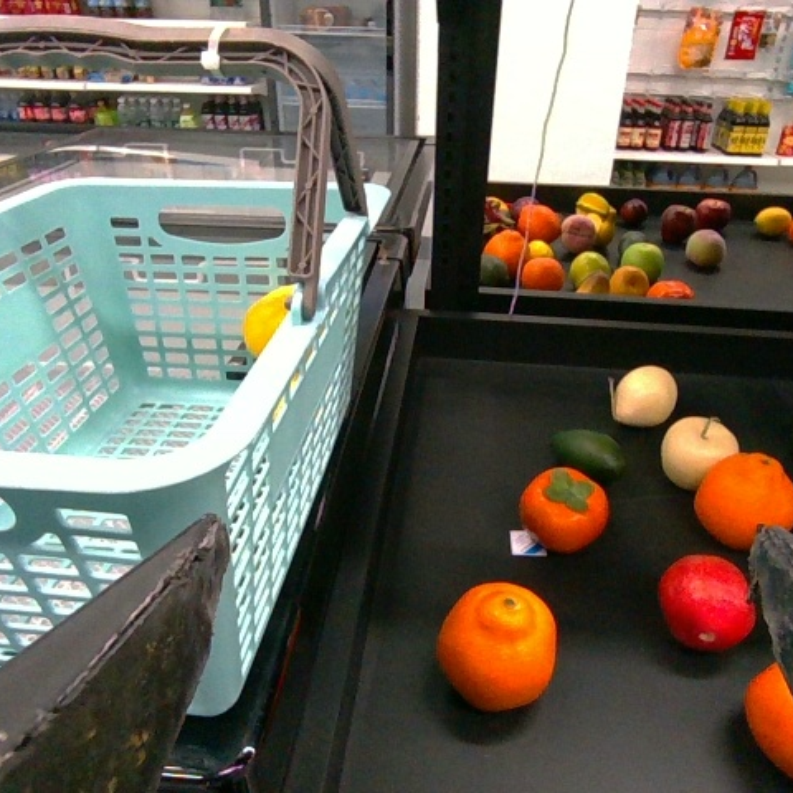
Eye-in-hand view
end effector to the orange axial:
24.5 centimetres
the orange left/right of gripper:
right
